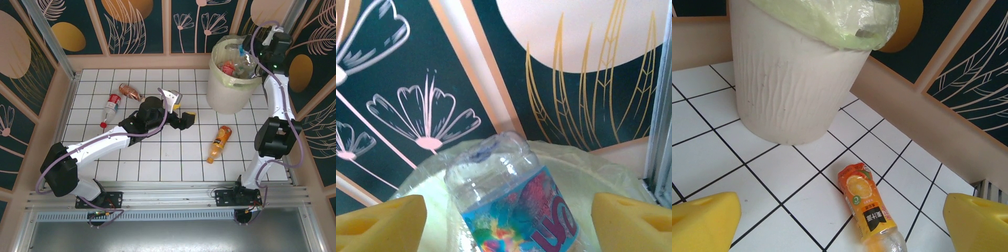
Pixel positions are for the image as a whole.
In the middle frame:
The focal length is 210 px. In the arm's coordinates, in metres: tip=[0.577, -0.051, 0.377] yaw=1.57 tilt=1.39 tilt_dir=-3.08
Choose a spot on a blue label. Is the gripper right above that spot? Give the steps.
Blue label: at (514, 205)
Going straight down, the gripper lands at: (534, 245)
Gap right in the picture ≈ -0.006 m
Gap up in the picture ≈ 0.019 m
Picture right, in the arm's axes = (cos(yaw), sin(yaw)) = (cos(1.57), sin(1.57)) = (0.001, 1.000)
Picture up, in the arm's axes = (-sin(yaw), cos(yaw)) = (-1.000, 0.001)
Move = gap right × picture right + gap up × picture up = -0.006 × (0.001, 1.000) + 0.019 × (-1.000, 0.001) = (-0.019, -0.006) m
New position = tip + move = (0.577, -0.051) + (-0.019, -0.006) = (0.558, -0.057) m
Distance to move = √((-0.019)² + (-0.006)²) = 0.01992 m
Lined up (within 0.02 m)? 0.01992 < 0.02, so yes
